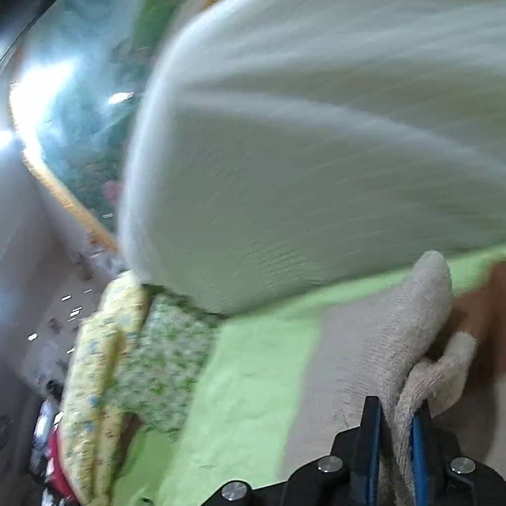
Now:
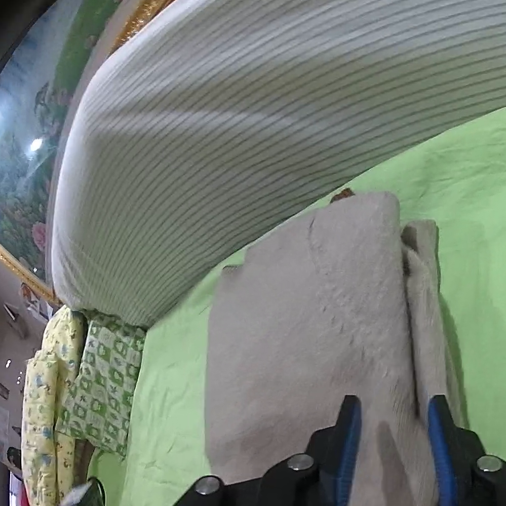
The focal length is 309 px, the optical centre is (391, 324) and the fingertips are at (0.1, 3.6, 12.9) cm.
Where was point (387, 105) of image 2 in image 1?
out of view
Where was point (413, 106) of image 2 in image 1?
out of view
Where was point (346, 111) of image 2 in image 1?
out of view
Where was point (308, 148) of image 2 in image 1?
[463, 183]
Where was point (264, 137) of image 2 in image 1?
[405, 154]
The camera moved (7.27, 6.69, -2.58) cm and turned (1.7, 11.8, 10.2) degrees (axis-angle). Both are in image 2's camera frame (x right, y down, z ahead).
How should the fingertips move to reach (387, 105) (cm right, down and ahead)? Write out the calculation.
In image 1: out of view, so can't triangulate
Estimated depth ≈ 22.1 cm
Right of the camera ≈ -0.4 cm
Down from the camera ≈ -19.2 cm
Offset = (right, down, depth) - fingertips = (-0.4, -19.2, 22.1) - (0.1, 3.6, 12.9) = (-0.5, -22.8, 9.2) cm
Is that point where the fingertips would close? no
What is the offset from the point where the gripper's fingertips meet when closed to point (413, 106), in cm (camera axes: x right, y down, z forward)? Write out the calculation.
In image 1: out of view, so can't triangulate
Estimated depth ≈ 22.1 cm
Right of the camera ≈ 1.9 cm
Down from the camera ≈ -19.1 cm
Offset = (right, down, depth) - fingertips = (1.9, -19.1, 22.1) - (0.1, 3.6, 12.9) = (1.8, -22.7, 9.2) cm
Is that point where the fingertips would close? no
